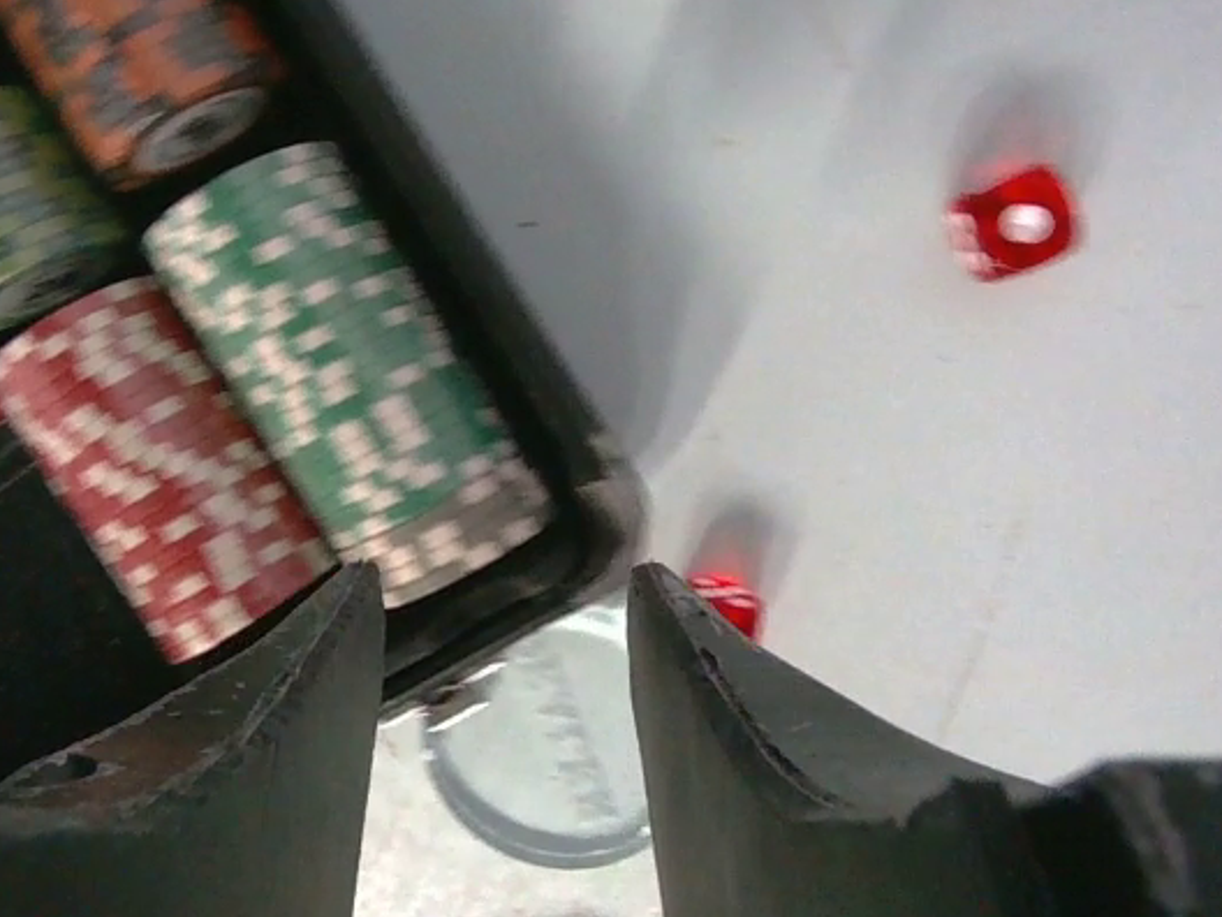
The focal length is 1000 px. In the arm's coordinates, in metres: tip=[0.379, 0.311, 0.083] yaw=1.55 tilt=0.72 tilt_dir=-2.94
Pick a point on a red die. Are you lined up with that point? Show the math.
Red die: pixel (1012, 223)
Going straight down, the gripper lands at: (535, 533)
Gap right in the picture: about 0.083 m
Gap up in the picture: about 0.054 m
Picture right, in the arm's axes = (cos(yaw), sin(yaw)) = (cos(1.55), sin(1.55)) = (0.021, 1.000)
Picture up, in the arm's axes = (-sin(yaw), cos(yaw)) = (-1.000, 0.021)
Move = gap right * picture right + gap up * picture up = 0.083 * (0.021, 1.000) + 0.054 * (-1.000, 0.021) = (-0.052, 0.084) m
New position = tip + move = (0.379, 0.311) + (-0.052, 0.084) = (0.327, 0.395) m
Length of the move = sqrt((-0.052)^2 + 0.084^2) = 0.099 m
Lined up (within 0.02 m)? 0.099 >= 0.02, so no
